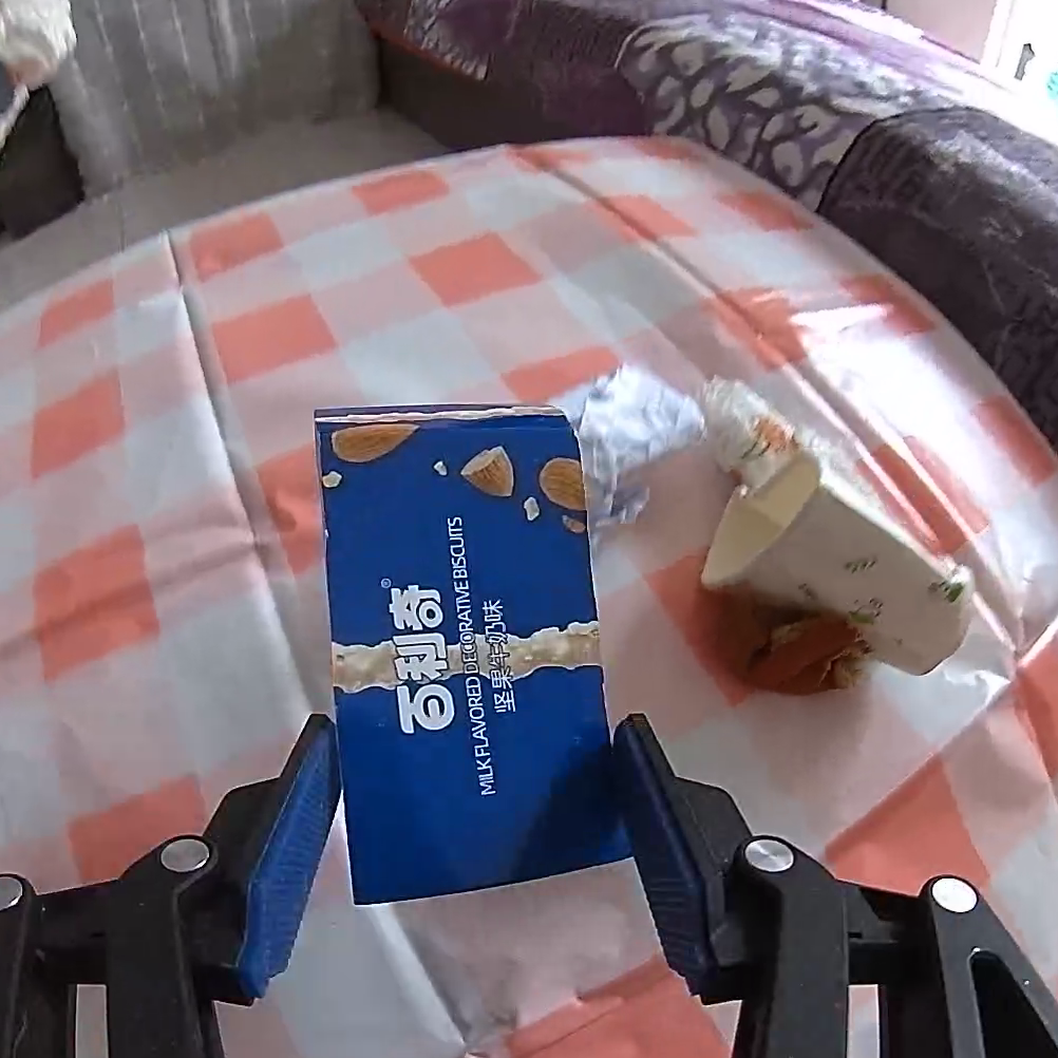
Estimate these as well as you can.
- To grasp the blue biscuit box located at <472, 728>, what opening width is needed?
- 4.9 centimetres
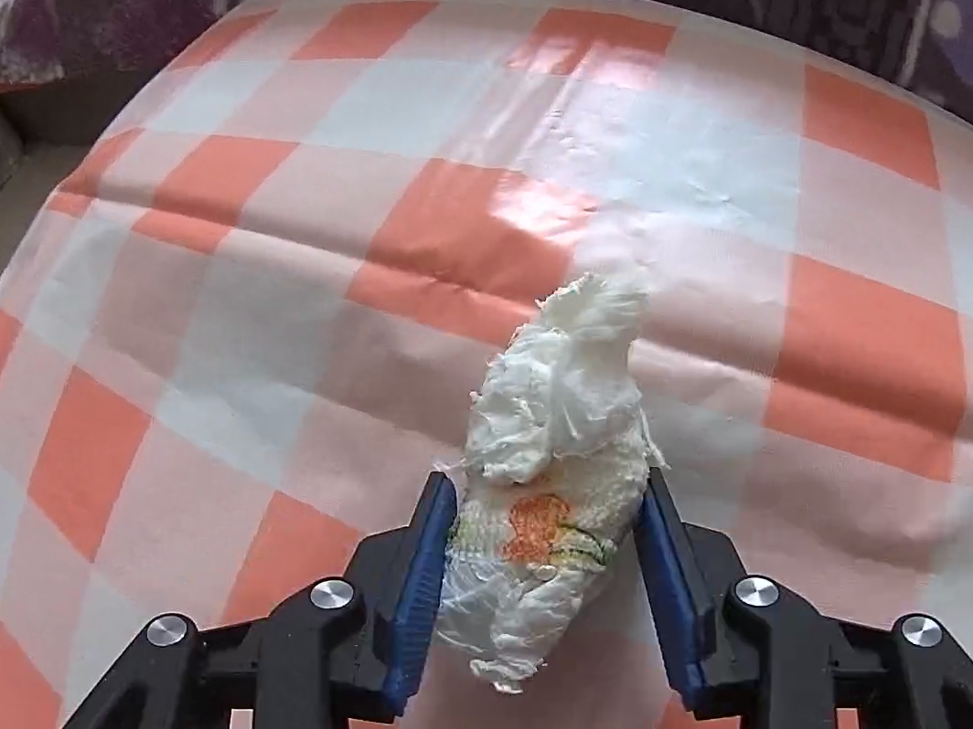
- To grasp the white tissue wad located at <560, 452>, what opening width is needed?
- 3.5 centimetres
